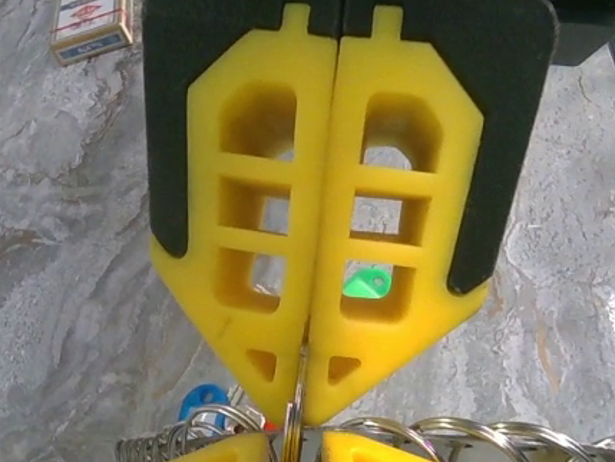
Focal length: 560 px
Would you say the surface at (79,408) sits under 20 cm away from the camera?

no

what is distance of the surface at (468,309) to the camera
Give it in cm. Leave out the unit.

8.2

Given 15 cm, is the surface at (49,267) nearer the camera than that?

no

